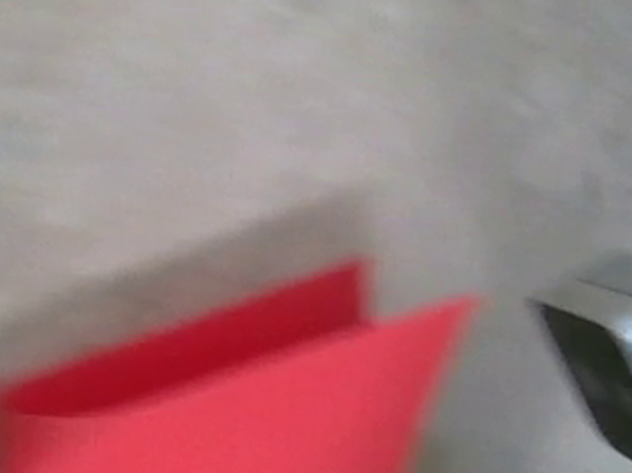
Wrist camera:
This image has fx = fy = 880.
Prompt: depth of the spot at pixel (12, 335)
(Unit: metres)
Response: About 0.111 metres from the camera.

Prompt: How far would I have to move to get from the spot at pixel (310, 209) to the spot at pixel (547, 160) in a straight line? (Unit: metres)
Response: roughly 0.111 metres

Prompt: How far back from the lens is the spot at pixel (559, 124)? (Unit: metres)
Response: That's 0.260 metres.

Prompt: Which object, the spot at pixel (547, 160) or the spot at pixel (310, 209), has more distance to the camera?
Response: Farther: the spot at pixel (547, 160)

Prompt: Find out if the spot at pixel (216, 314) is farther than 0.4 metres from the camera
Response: No.

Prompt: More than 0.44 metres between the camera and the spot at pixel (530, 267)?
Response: No.

